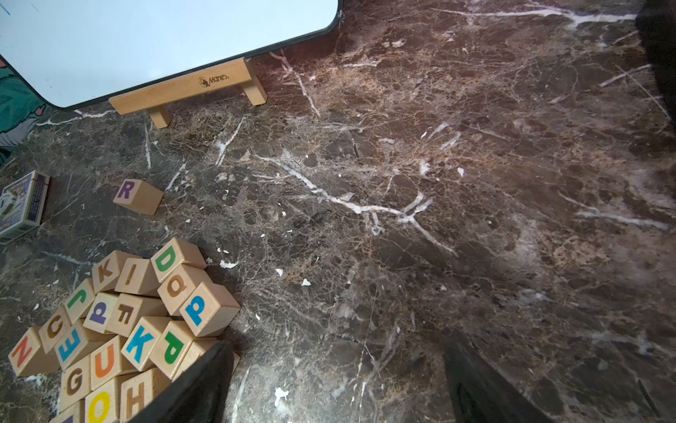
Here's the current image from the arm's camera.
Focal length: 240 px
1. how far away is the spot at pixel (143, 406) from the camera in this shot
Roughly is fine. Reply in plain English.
Roughly 176 millimeters.
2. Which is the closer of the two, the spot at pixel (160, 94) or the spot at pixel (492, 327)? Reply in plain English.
The spot at pixel (492, 327) is closer.
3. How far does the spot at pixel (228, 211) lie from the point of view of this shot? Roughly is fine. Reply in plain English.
Depth: 260 millimeters.
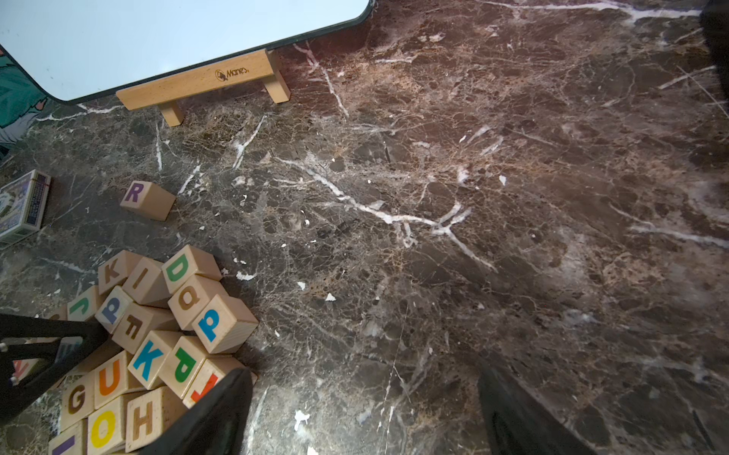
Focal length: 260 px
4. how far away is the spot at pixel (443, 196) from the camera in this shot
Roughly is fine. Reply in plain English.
Roughly 213 millimeters.
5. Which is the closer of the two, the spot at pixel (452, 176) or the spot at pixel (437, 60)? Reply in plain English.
The spot at pixel (452, 176) is closer.
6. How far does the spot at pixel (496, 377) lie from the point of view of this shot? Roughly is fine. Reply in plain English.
Depth: 84 millimeters.
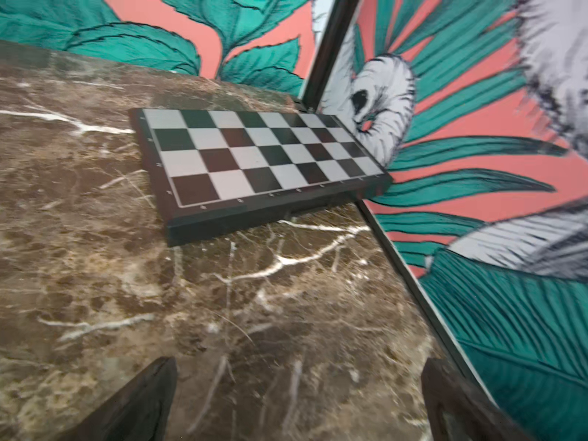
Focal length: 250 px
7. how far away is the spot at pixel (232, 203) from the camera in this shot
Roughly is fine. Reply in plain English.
Roughly 216 millimeters.
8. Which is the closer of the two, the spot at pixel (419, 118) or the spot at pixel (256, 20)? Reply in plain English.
The spot at pixel (419, 118) is closer.
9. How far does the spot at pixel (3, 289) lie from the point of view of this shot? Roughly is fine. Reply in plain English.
Depth: 153 millimeters.
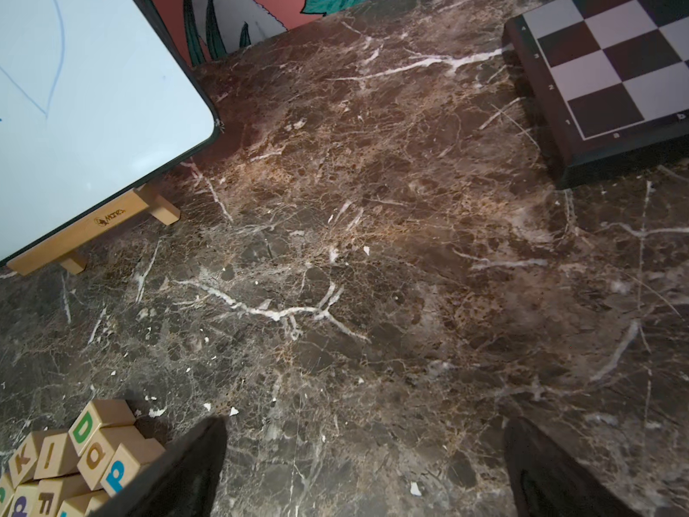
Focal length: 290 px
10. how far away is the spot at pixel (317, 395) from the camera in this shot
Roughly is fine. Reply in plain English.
Roughly 217 millimeters.
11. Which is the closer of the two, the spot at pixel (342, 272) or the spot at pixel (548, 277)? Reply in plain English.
The spot at pixel (548, 277) is closer.
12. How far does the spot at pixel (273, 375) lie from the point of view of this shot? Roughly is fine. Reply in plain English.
Depth: 237 millimeters.
